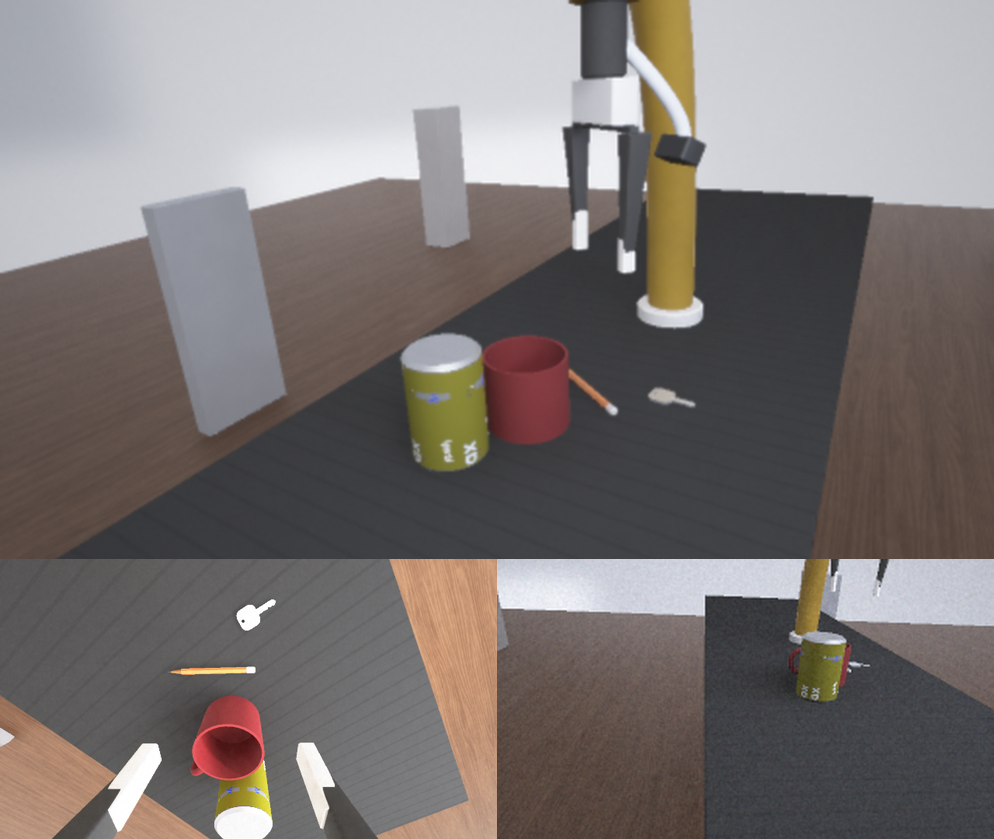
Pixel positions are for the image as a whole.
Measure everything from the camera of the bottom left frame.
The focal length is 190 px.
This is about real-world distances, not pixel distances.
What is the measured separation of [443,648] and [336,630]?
1140 millimetres

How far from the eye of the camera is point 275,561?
206 millimetres

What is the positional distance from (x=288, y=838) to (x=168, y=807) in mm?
284

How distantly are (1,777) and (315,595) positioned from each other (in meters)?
2.149

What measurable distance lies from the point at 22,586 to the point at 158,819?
5.728ft

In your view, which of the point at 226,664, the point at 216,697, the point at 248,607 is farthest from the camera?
the point at 216,697

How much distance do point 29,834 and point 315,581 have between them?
2.636 meters

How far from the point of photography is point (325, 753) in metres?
0.326

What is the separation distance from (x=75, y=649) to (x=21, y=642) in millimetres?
66

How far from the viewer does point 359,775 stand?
351 millimetres

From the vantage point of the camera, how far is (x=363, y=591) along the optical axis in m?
0.221

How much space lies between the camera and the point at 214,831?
1.371 feet

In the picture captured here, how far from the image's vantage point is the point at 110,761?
326 millimetres

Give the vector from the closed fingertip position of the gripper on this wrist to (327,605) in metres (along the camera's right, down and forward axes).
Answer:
(0.107, -0.145, 0.117)

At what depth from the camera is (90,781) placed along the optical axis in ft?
4.262

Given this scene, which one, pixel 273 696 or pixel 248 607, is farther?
pixel 273 696

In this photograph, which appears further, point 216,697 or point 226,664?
point 216,697

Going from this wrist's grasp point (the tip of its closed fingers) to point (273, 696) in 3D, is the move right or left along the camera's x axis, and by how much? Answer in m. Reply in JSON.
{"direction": "right", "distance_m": 0.049}

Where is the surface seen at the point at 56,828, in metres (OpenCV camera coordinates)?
(-1.564, 1.052, 1.515)

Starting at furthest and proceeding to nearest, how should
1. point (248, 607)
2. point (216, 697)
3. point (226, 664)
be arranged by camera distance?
1. point (216, 697)
2. point (226, 664)
3. point (248, 607)

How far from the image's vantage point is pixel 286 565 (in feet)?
0.684

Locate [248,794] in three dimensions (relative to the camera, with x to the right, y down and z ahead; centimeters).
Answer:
(0.0, 12.1, 23.7)

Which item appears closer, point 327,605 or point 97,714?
point 327,605

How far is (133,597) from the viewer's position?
8.63 inches

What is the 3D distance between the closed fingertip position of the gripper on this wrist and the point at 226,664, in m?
0.167

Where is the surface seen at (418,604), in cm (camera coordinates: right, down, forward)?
(78.0, -43.4, 85.6)
